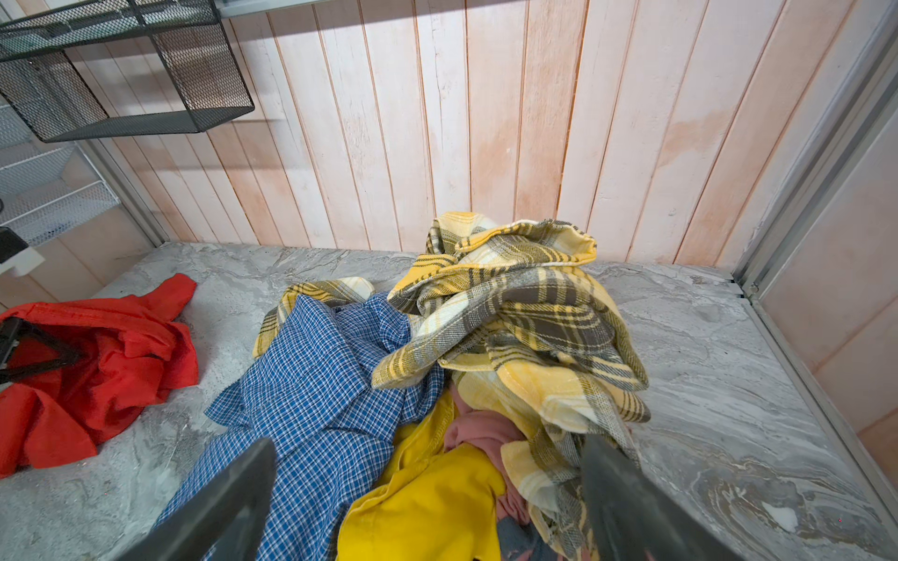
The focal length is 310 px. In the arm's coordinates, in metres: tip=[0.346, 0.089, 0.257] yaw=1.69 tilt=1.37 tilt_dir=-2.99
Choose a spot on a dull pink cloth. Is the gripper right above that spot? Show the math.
Dull pink cloth: at (484, 429)
Going straight down, the gripper lands: below the picture
Offset right in the picture ≈ 0.027 m
Offset up in the picture ≈ 0.077 m
Picture right, in the arm's axes = (cos(yaw), sin(yaw)) = (cos(1.69), sin(1.69)) = (-0.119, 0.993)
Picture up, in the arm's axes = (-sin(yaw), cos(yaw)) = (-0.993, -0.119)
Move = offset right × picture right + offset up × picture up = 0.027 × (-0.119, 0.993) + 0.077 × (-0.993, -0.119) = (-0.080, 0.018) m
Target = tip + move = (0.346, 0.089) + (-0.080, 0.018) = (0.266, 0.107) m
Distance to move = √((-0.080)² + 0.018²) = 0.082 m
Lined up (within 0.02 m)? 0.082 ≥ 0.02, so no
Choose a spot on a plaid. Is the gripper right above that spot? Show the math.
Plaid: at (344, 291)
Going straight down, the gripper lands: below the picture
Offset right in the picture ≈ -0.142 m
Offset up in the picture ≈ 0.302 m
Picture right, in the arm's axes = (cos(yaw), sin(yaw)) = (cos(1.69), sin(1.69)) = (-0.119, 0.993)
Picture up, in the arm's axes = (-sin(yaw), cos(yaw)) = (-0.993, -0.119)
Move = offset right × picture right + offset up × picture up = -0.142 × (-0.119, 0.993) + 0.302 × (-0.993, -0.119) = (-0.283, -0.177) m
Target = tip + move = (0.346, 0.089) + (-0.283, -0.177) = (0.063, -0.088) m
Distance to move = √((-0.283)² + (-0.177)²) = 0.334 m
Lined up (within 0.02 m)? 0.334 ≥ 0.02, so no
